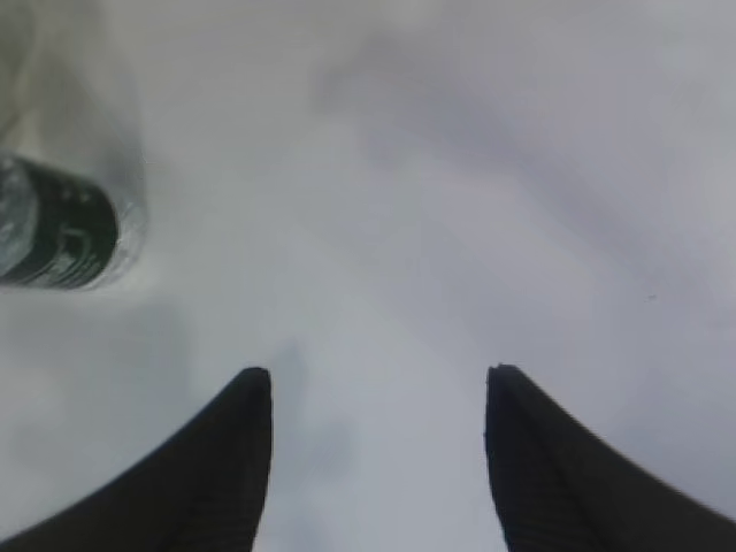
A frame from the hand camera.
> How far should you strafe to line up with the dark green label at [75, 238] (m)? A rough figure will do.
left: 0.13
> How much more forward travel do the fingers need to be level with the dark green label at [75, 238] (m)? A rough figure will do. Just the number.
0.14
